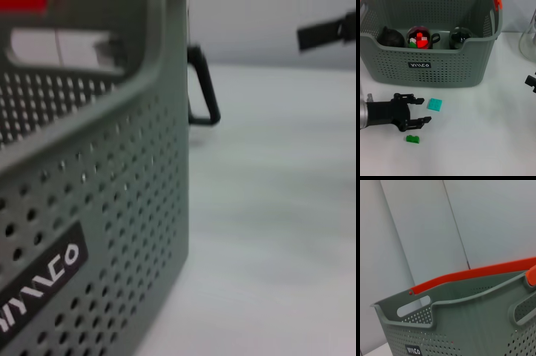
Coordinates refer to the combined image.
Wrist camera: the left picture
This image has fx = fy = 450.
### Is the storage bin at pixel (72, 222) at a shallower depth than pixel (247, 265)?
Yes

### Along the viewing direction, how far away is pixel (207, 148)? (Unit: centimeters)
Around 52.6 cm.

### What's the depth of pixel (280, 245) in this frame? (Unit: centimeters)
Pixel (280, 245) sits about 35.6 cm away.

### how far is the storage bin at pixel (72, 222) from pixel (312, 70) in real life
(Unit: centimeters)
Around 68.2 cm.

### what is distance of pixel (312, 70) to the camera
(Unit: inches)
30.6 in from the camera.

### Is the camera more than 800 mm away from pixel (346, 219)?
No

